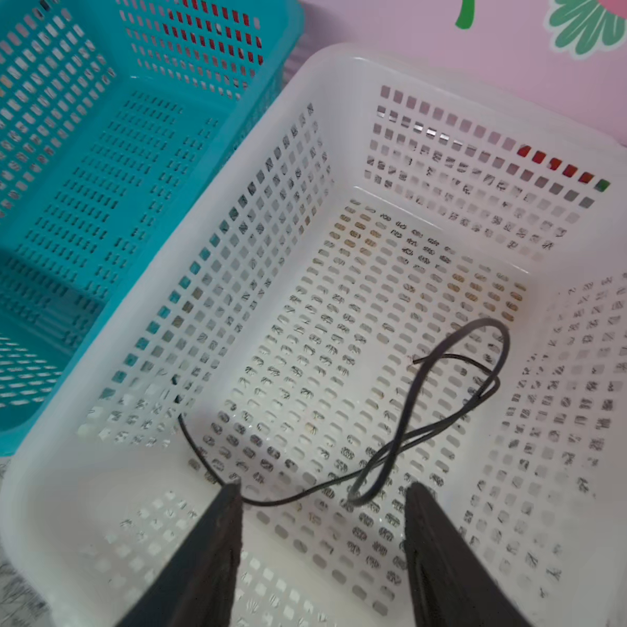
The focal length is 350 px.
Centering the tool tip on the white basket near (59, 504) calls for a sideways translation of one hundred thirty-four millimetres left.
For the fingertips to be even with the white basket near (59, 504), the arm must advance fifty-eight millimetres.
